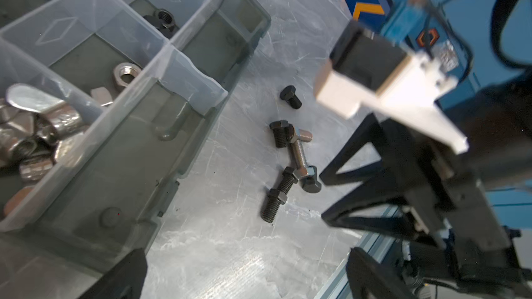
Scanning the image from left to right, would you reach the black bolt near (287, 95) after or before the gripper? After.
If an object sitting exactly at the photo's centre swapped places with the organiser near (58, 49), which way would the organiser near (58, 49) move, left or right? Right.
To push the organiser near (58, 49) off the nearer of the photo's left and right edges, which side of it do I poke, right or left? Right.
